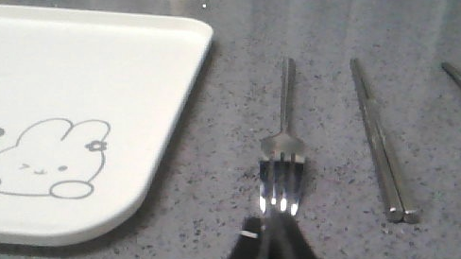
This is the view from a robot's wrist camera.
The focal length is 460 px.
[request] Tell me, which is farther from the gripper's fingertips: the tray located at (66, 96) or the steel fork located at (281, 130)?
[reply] the tray
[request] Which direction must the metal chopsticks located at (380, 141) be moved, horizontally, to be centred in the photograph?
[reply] left
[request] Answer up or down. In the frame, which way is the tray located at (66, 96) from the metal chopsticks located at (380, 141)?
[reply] up
